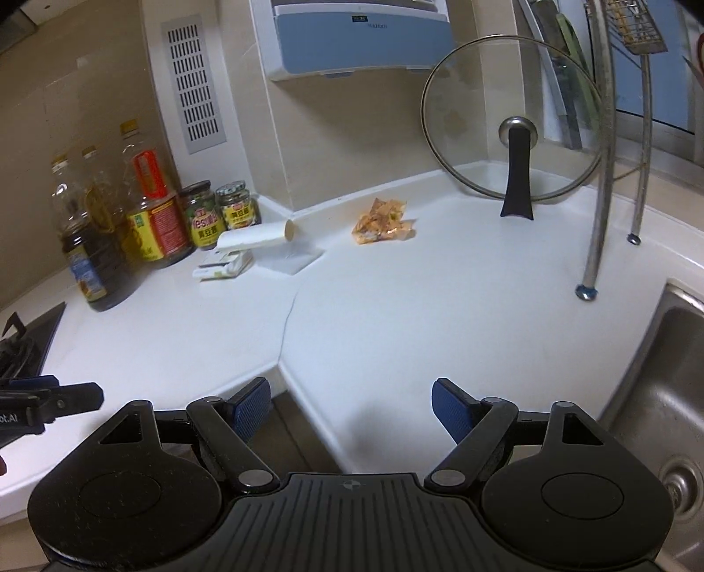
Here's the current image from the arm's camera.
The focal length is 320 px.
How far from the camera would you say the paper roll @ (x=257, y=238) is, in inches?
17.5
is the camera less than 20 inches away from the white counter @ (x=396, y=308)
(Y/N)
Y
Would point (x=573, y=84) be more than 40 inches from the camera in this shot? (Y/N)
N
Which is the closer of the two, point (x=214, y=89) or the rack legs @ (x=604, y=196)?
rack legs @ (x=604, y=196)
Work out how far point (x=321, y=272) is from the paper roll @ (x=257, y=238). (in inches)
4.1
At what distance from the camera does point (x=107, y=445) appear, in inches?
2.1
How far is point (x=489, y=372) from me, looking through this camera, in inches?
9.9
